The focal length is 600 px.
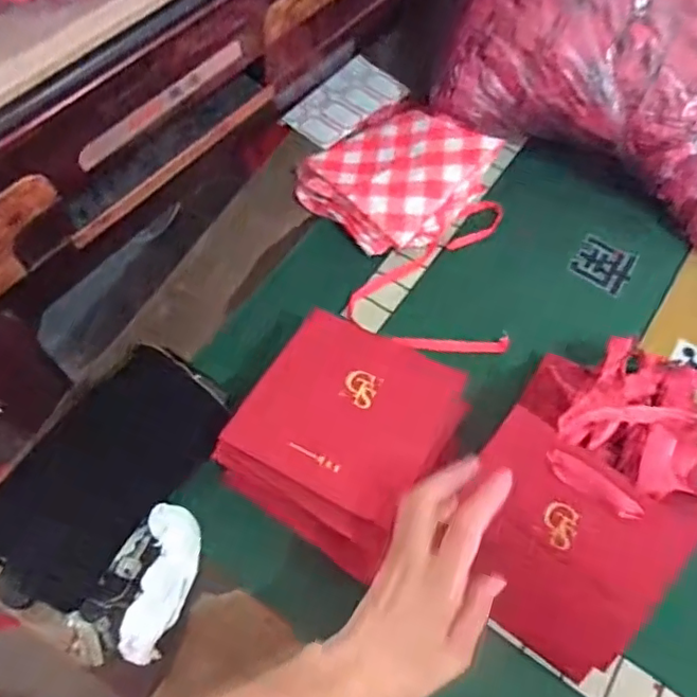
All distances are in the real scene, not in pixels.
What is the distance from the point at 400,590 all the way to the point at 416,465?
4.10 inches

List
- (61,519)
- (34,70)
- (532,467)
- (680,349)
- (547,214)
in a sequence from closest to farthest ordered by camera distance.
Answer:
1. (34,70)
2. (532,467)
3. (61,519)
4. (680,349)
5. (547,214)

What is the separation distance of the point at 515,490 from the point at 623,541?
7.4cm

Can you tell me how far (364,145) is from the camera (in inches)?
24.10

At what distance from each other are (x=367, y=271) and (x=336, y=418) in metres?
0.186

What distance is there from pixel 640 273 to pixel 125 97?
47.3 centimetres

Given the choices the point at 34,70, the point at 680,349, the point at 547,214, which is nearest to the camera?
the point at 34,70

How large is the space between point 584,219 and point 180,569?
500 millimetres

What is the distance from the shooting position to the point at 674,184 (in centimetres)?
57.4

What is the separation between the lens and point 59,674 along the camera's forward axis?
861 mm

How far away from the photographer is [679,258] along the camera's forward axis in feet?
1.900

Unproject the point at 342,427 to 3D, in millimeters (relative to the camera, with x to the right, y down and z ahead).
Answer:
(-4, 58, 443)

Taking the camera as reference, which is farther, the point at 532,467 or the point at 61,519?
the point at 61,519

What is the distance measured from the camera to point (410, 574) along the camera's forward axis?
0.347m

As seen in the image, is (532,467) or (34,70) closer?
(34,70)

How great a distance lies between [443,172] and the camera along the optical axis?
22.36 inches

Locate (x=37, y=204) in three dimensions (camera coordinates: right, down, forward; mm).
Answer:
(-192, -89, 369)

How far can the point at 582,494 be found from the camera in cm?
40.0

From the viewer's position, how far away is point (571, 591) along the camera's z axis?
40.8 cm

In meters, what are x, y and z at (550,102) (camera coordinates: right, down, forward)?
(0.190, -0.232, 0.564)

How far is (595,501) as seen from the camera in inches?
15.64

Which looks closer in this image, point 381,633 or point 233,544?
point 381,633

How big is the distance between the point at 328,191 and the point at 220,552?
34.5 centimetres
